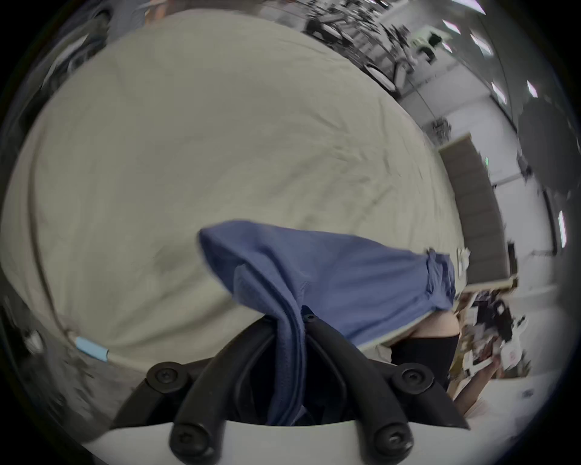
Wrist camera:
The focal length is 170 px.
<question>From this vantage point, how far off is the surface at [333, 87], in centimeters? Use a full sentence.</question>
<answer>The camera is separated from the surface at [333, 87] by 36.4 cm.</answer>
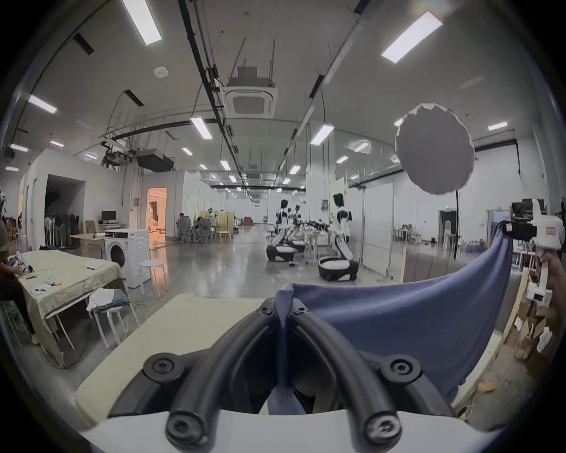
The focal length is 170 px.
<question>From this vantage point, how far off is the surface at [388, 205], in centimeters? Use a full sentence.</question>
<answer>The camera is separated from the surface at [388, 205] by 279.0 cm.</answer>
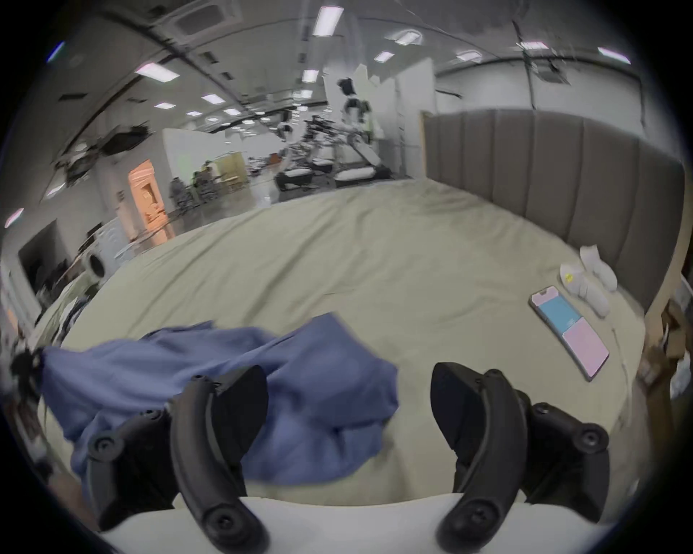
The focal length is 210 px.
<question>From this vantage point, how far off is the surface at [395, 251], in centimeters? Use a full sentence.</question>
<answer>The camera is separated from the surface at [395, 251] by 39.6 cm.</answer>
